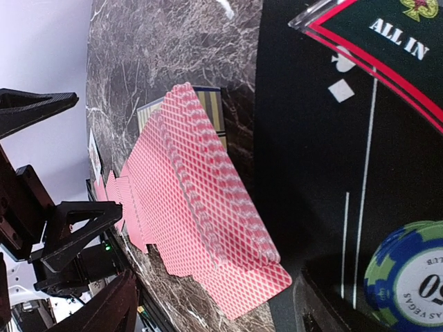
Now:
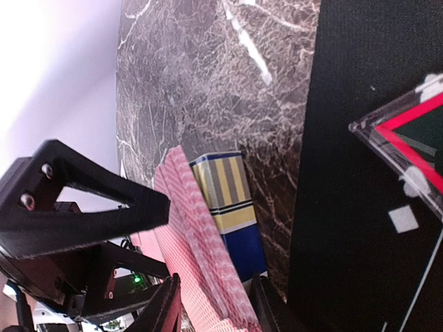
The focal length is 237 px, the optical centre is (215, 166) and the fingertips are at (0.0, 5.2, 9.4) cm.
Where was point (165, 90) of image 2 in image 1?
[140, 44]
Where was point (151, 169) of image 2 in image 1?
[122, 123]
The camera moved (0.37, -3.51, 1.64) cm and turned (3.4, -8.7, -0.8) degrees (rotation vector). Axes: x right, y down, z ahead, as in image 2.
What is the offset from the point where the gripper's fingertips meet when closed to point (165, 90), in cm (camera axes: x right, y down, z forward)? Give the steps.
In image 1: (140, 44)
Lens distortion: too large to triangulate
Depth ≈ 17.8 cm
Right of the camera ≈ -3.9 cm
Down from the camera ≈ -6.0 cm
Offset = (right, down, depth) - fingertips = (-3.9, -6.0, 17.8) - (0.0, 5.2, 9.4) = (-3.9, -11.2, 8.4) cm
If I closed now, would that point be between the fingertips? no
